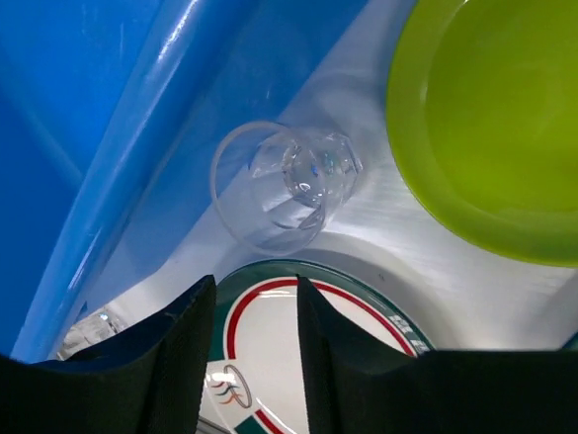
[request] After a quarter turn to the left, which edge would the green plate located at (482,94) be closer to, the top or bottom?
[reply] top
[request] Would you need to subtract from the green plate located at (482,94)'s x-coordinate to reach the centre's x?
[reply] yes
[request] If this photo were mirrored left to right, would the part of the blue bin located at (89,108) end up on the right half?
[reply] yes
